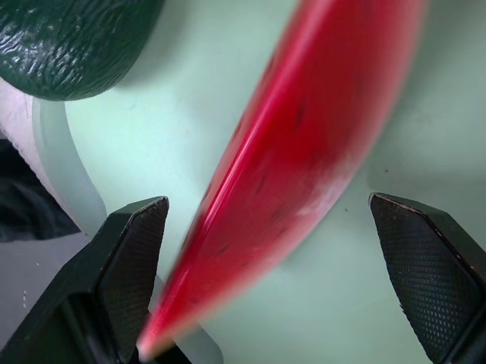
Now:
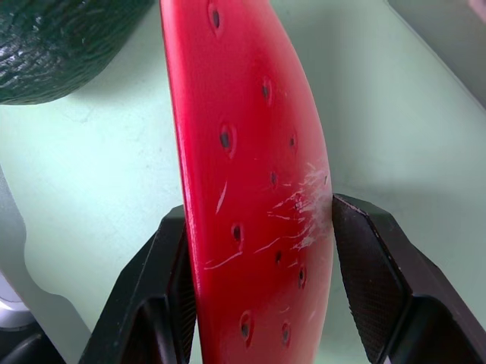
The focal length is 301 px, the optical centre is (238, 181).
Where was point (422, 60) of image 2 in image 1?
out of view
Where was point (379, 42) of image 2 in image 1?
out of view
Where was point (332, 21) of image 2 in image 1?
out of view
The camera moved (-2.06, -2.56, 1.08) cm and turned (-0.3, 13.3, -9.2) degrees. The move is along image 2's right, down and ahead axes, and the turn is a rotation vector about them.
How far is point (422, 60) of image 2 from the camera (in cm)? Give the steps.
Same point in image 1: out of view, so can't triangulate
Depth ≈ 11.0 cm
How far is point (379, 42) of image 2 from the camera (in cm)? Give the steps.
Same point in image 1: out of view, so can't triangulate
Depth ≈ 11.3 cm
